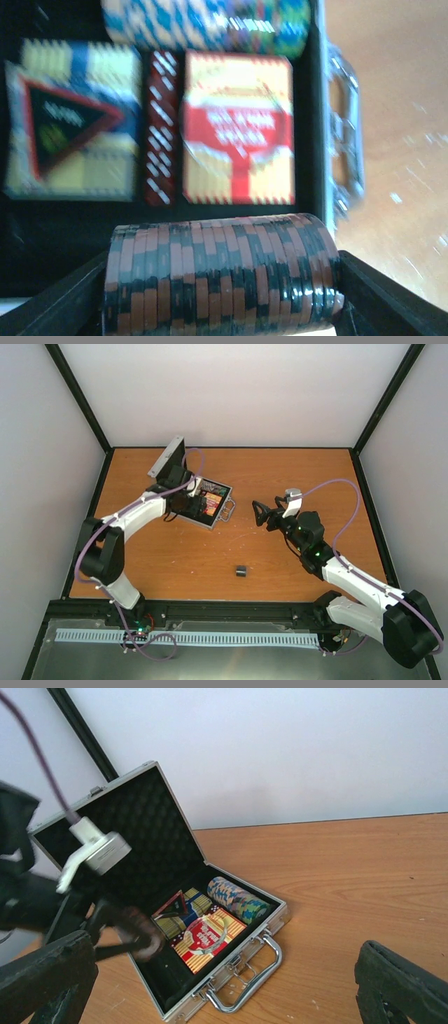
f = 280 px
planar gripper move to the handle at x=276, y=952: Right 6.1 centimeters and down 18.7 centimeters
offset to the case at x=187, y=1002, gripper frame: Left 4.4 centimeters, down 21.9 centimeters and forward 12.6 centimeters
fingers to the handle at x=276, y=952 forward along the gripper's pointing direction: 17.2 centimeters
